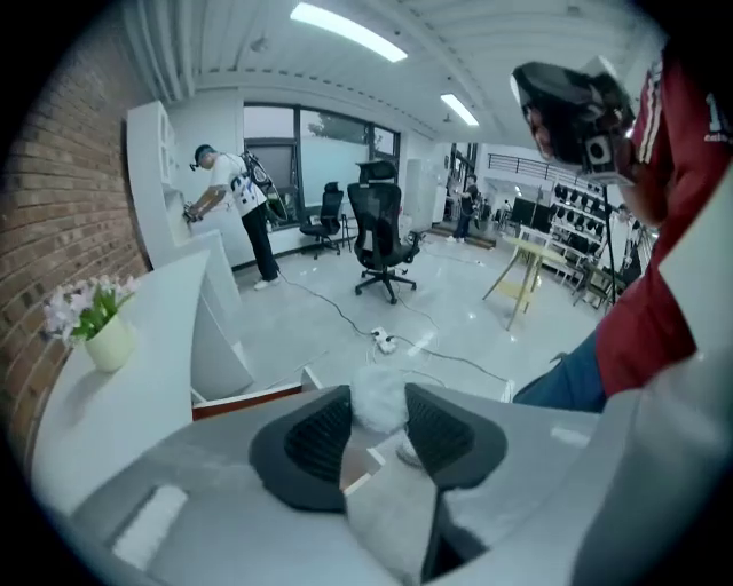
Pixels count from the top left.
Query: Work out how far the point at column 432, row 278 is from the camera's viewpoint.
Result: Approximately 2.08 metres
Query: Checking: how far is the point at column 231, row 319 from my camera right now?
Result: Approximately 1.34 metres
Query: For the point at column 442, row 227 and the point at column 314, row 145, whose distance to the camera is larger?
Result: The point at column 442, row 227
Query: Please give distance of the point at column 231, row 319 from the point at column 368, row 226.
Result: Approximately 1.48 metres
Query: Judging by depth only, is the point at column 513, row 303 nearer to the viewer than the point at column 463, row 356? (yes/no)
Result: No
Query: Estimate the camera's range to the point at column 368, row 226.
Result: Approximately 1.34 metres
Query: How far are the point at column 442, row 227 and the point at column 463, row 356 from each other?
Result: Approximately 4.12 metres
